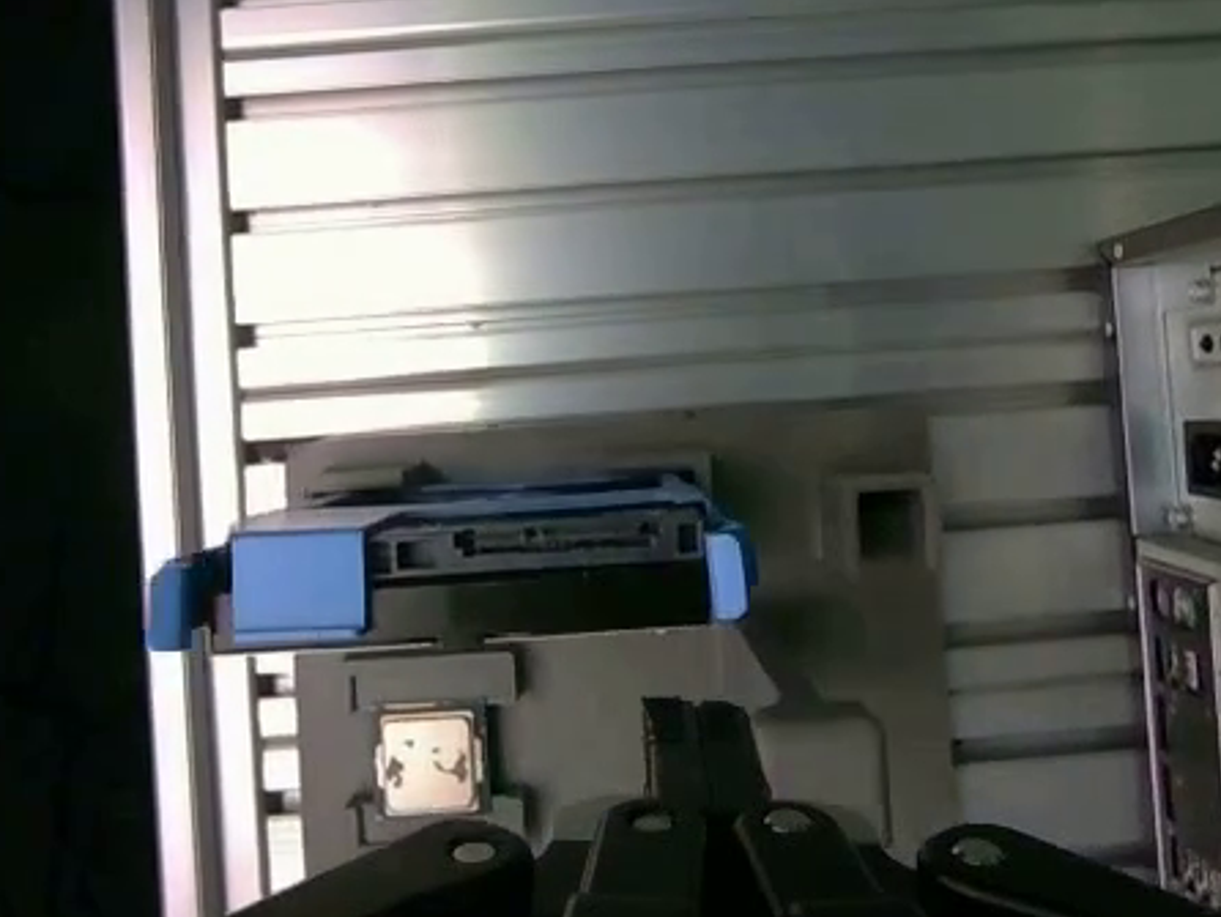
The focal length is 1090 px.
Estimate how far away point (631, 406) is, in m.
0.374
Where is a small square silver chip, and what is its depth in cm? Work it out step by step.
Location: (428, 748)
Opposite edges: (376, 762), (483, 762)
Span in the image = 483 - 376 = 107 px
Real span ≈ 3.4 cm
Depth = focal length · real span / span in the image = 1090 · 3.4 / 107 = 34.6 cm
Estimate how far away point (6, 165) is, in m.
1.202
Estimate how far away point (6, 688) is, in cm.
118.0
